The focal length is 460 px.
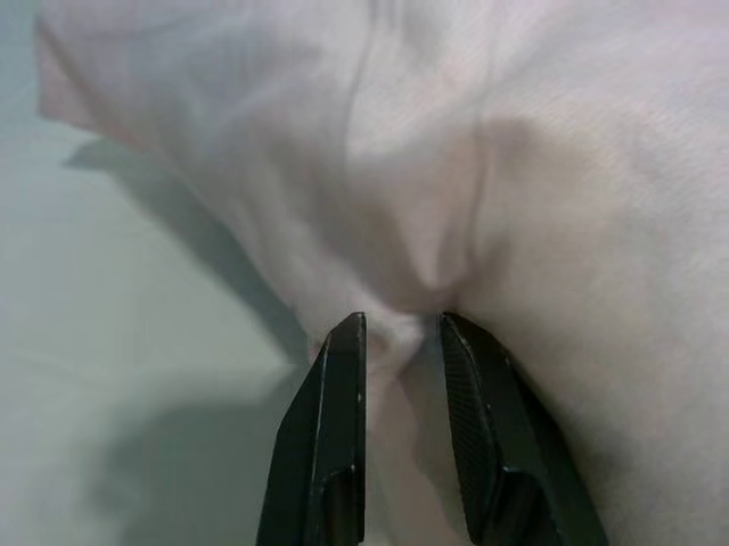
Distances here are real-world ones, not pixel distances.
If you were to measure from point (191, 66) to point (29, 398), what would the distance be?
5.84 inches

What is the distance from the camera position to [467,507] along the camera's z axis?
0.276ft

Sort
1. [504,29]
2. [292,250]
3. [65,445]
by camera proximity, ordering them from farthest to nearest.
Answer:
[65,445] → [292,250] → [504,29]

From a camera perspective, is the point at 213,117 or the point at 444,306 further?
the point at 213,117

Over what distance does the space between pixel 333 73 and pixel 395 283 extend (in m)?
0.05

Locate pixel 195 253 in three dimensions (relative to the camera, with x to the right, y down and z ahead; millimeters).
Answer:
(-85, -8, 228)

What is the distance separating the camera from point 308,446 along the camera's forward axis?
71mm

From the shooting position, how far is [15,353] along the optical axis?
198 mm

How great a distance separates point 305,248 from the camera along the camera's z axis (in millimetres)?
123

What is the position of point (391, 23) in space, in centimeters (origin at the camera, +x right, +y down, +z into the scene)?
(0.5, -5.1, 9.6)

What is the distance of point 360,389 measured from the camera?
0.259 ft

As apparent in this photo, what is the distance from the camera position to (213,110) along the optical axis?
5.40 inches

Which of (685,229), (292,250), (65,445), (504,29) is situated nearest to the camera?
(685,229)

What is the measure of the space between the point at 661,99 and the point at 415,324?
0.214ft

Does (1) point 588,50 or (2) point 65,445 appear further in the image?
(2) point 65,445

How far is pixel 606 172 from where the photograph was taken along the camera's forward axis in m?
0.07

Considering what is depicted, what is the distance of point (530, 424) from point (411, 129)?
56mm

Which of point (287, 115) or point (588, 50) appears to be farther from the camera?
point (287, 115)

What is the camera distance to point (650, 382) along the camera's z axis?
6.4 cm

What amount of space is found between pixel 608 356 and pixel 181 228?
21.7cm

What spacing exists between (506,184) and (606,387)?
3.5 cm

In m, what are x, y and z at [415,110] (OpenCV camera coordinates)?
(0.009, -0.030, 0.088)

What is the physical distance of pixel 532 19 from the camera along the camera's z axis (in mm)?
86
